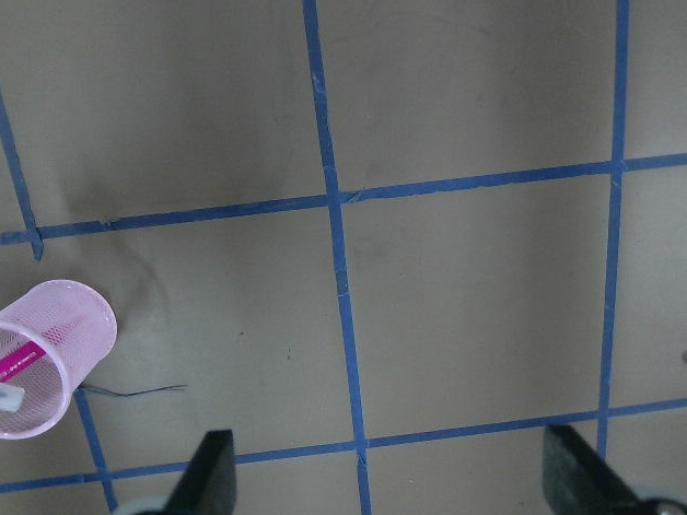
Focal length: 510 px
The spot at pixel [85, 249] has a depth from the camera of 422 mm.
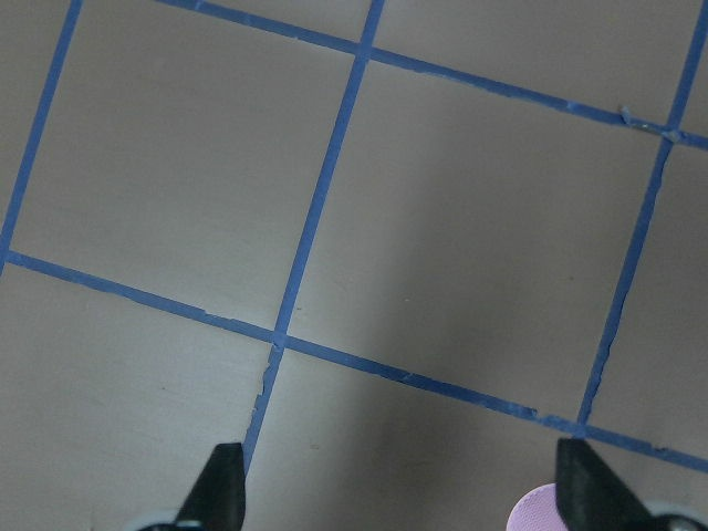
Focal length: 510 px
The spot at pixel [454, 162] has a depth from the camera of 403 mm.
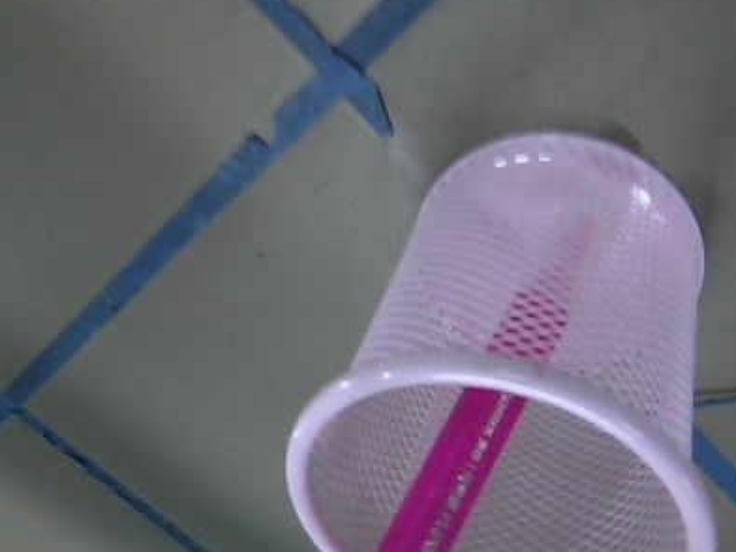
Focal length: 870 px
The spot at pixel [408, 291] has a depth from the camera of 197 mm.
